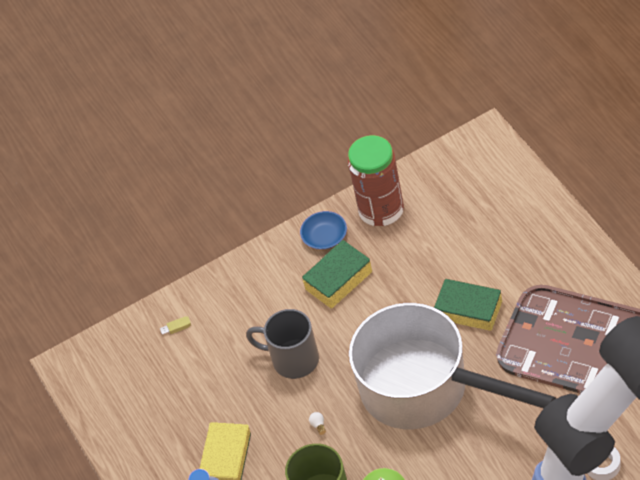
**Question:** Camera-to-point (134, 295) range? Tell me briefly.
**Answer:** Point (134, 295) sits about 4.12 m away.

**Question:** Give me the range from the camera to the sponge near (337, 274). Tell me briefly.
**Answer:** 3.23 m or so.

**Question:** how far is it the plug near (176, 326) to the sponge near (337, 274)
Tell me briefly.
**Answer:** roughly 0.27 m

